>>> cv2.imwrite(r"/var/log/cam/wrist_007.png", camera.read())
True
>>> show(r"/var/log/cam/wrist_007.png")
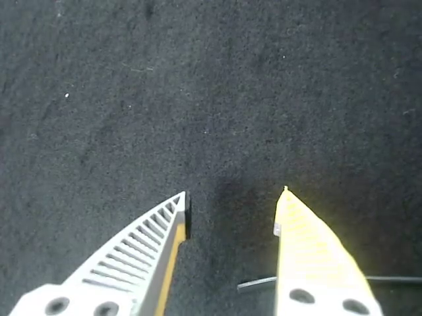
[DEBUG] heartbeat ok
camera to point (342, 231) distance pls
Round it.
13 centimeters.
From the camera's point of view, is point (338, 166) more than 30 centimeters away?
Nope.
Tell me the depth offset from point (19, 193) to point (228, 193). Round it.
-3 centimeters.
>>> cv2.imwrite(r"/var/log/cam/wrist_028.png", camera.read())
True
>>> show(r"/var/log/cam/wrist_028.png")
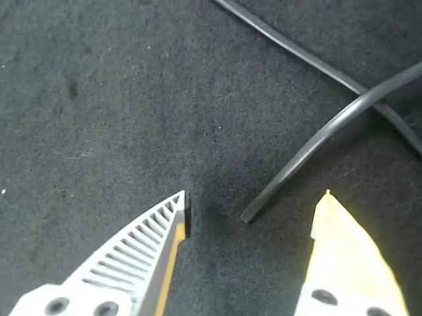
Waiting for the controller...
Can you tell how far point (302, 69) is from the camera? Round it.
12 centimeters.
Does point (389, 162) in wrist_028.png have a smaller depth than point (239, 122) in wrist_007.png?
Yep.
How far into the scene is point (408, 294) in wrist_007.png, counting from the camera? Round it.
12 centimeters.
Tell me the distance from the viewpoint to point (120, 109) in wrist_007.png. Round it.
15 centimeters.
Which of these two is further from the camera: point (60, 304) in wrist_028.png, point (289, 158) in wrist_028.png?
Point (289, 158) in wrist_028.png.
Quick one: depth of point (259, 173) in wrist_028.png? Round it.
13 centimeters.
